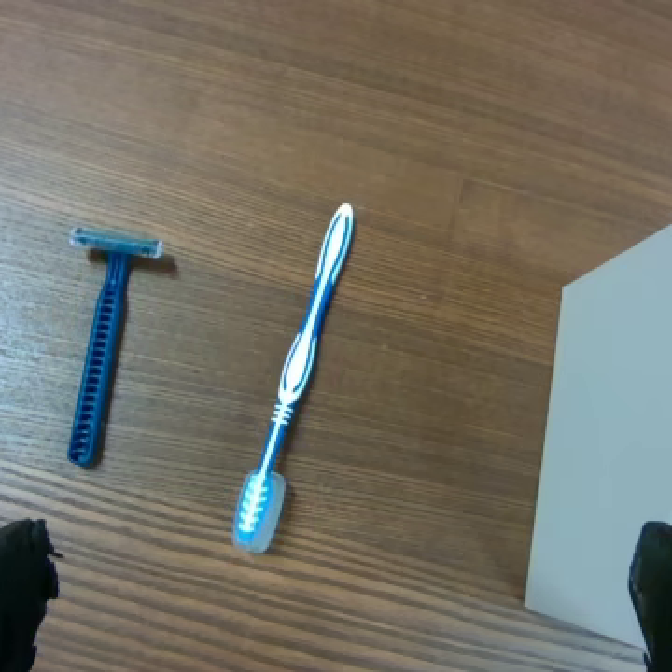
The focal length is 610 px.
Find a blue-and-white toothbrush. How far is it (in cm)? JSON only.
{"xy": [262, 493], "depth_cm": 27.6}
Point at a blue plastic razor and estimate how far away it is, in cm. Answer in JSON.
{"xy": [122, 245], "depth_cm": 29.6}
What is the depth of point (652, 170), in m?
0.403
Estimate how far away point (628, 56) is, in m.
0.426
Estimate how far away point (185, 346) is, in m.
0.306
